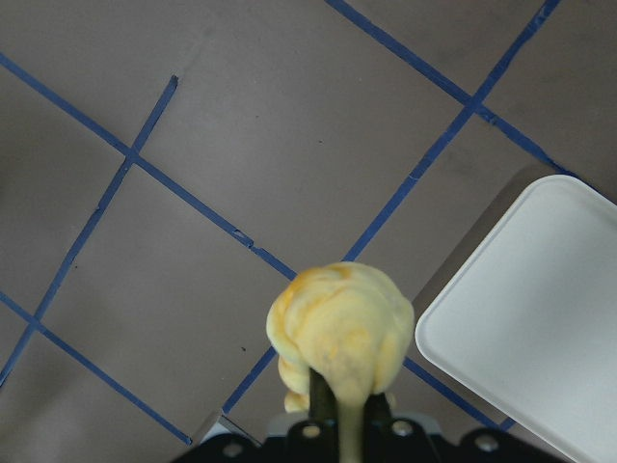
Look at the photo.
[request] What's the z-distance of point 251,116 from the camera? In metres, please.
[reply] It's about 0.440 metres away.
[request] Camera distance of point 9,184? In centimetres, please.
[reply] Its depth is about 49.8 centimetres.
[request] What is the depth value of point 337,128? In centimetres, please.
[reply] Estimated at 43.0 centimetres.
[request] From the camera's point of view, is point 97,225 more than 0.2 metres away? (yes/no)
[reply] yes
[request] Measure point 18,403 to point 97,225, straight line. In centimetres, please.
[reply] It comes to 27.2 centimetres.
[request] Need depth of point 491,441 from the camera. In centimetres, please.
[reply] 10.4 centimetres.
